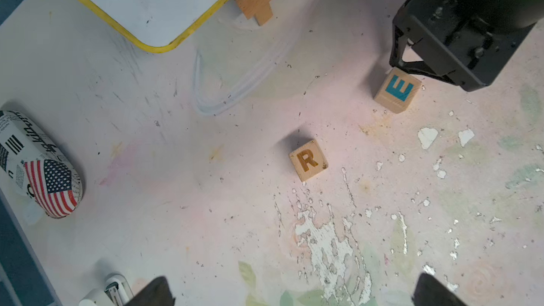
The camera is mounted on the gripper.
how far away is the wooden block near (309, 161) from the camera in this shot
Answer in a sentence. -> I'd say 24.5 centimetres.
the wooden block near (309, 161), width
Tell me briefly. -> 3.0 centimetres, roughly.
